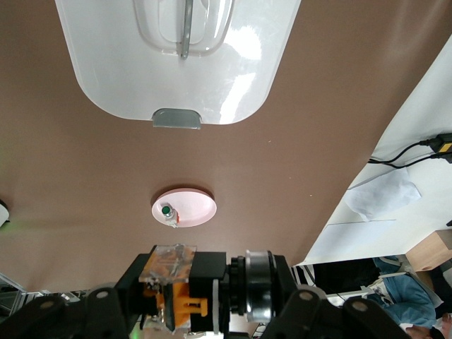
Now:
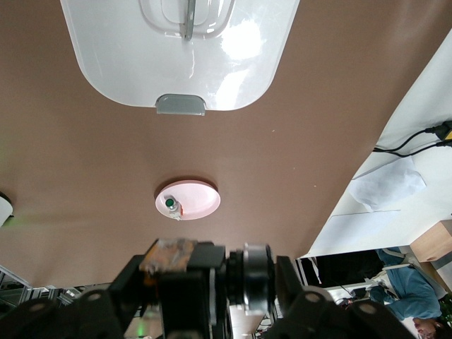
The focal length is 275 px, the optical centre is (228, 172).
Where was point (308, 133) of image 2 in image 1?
[304, 144]
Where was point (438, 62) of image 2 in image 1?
[432, 78]
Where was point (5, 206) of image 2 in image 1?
[2, 211]
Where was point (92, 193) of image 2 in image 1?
[89, 199]
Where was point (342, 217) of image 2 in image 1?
[337, 226]
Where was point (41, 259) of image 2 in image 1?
[36, 264]
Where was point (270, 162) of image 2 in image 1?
[266, 172]
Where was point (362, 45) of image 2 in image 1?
[357, 60]
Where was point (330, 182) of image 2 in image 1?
[325, 192]
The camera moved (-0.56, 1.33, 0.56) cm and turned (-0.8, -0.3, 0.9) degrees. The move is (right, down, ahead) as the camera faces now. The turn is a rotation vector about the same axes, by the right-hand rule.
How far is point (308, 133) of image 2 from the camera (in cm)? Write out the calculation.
Match in image 1: (304, 144)
Lens distortion: small
Without the rotation = (304, 144) rotated by (0.8, 0.3, -0.9) degrees = (305, 139)
Parallax in y = 139 − 133 = 6 px, too small to triangulate
Depth ≈ 65.2 cm
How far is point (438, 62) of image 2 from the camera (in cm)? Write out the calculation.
Match in image 1: (432, 78)
Lens distortion: small
Without the rotation = (432, 78) rotated by (0.8, 0.3, -0.9) degrees = (434, 70)
Parallax in y = 70 − 62 = 8 px, too small to triangulate
Depth ≈ 55.3 cm
